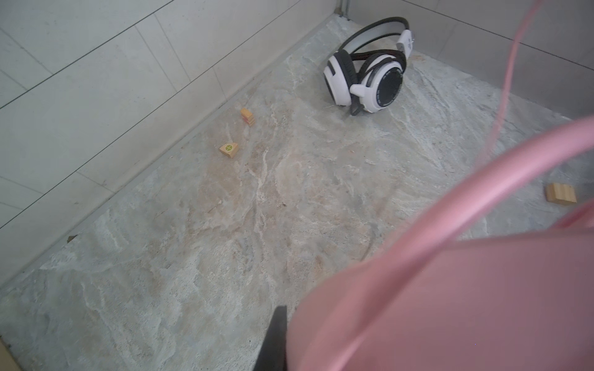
Quick check: width of the white headphones seen at (368, 89)?
19.0 centimetres
